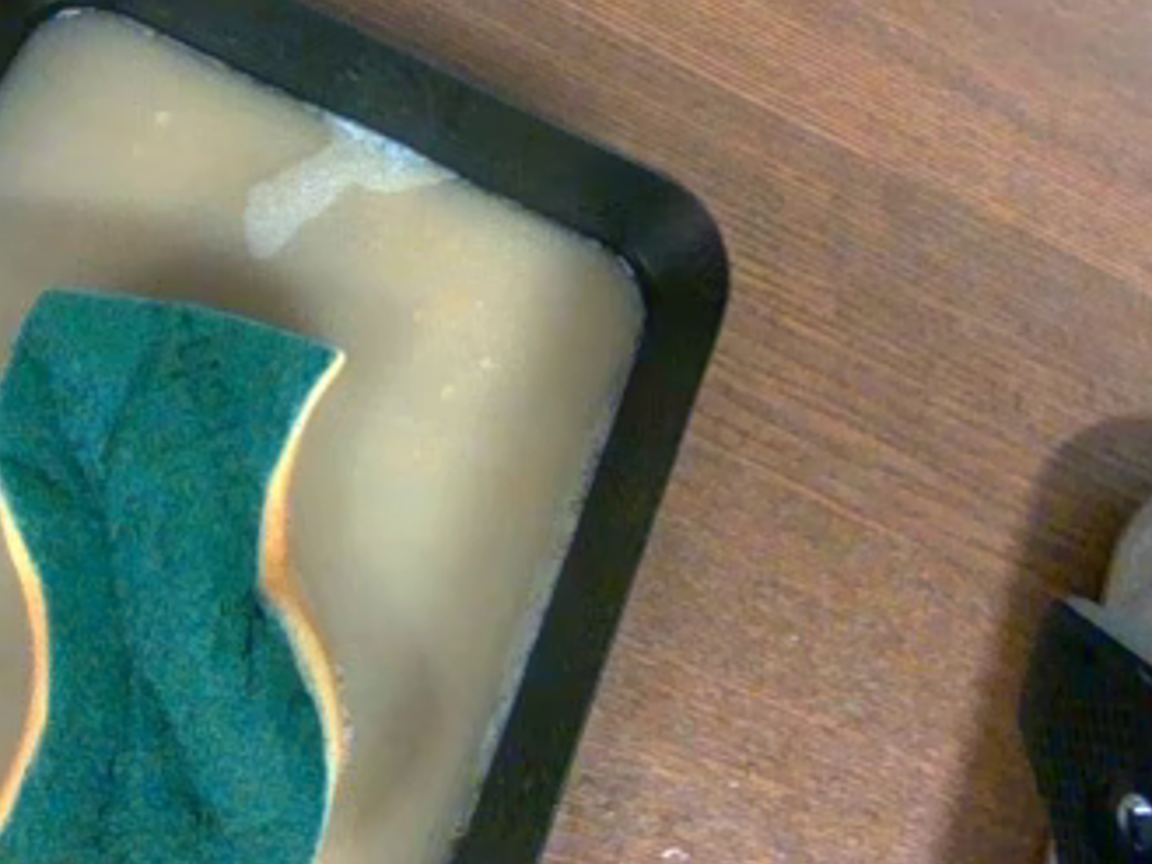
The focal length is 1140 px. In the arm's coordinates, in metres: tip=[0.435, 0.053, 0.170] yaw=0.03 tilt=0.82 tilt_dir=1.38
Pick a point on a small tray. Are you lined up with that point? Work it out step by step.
Small tray: at (453, 390)
Going straight down, the gripper lands at: (302, 667)
Gap right in the picture ~ 0.037 m
Gap up in the picture ~ 0.066 m
Picture right, in the arm's axes = (cos(yaw), sin(yaw)) = (cos(0.03), sin(0.03)) = (1.000, 0.030)
Picture up, in the arm's axes = (-sin(yaw), cos(yaw)) = (-0.030, 1.000)
Move = gap right * picture right + gap up * picture up = 0.037 * (1.000, 0.030) + 0.066 * (-0.030, 1.000) = (0.035, 0.067) m
Goal = tip + move = (0.435, 0.053) + (0.035, 0.067) = (0.470, 0.120) m
Length of the move = sqrt(0.035**2 + 0.067**2) = 0.076 m
Lined up (within 0.02 m)? 0.076 >= 0.02, so no
